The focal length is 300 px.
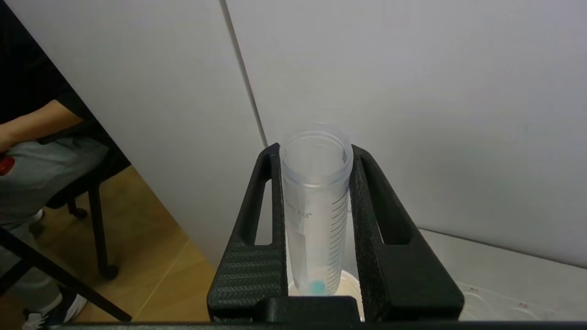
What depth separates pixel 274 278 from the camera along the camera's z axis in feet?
0.229

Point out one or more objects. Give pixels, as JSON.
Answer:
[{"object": "clear test tube", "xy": [317, 206]}]

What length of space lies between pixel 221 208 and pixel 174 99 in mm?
312

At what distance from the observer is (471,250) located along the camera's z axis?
0.368m

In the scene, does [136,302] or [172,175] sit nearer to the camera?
[172,175]

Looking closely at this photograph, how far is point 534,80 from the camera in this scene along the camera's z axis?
0.221 m

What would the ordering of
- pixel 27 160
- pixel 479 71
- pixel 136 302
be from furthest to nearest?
1. pixel 136 302
2. pixel 27 160
3. pixel 479 71

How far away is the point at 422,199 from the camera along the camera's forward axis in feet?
1.188

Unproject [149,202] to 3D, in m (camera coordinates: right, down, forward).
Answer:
(-0.761, 0.216, 1.593)

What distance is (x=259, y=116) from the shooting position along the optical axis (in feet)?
1.229

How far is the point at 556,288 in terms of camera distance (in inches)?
12.61

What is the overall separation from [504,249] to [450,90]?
24.6 cm

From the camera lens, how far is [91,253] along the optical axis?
1.446 meters

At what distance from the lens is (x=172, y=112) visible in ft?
1.514

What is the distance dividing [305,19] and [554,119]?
221 millimetres

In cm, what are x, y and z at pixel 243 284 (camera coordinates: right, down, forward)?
(-1.1, 2.8, 6.9)

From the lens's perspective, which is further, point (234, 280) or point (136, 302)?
point (136, 302)

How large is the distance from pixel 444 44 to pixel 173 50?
295 millimetres
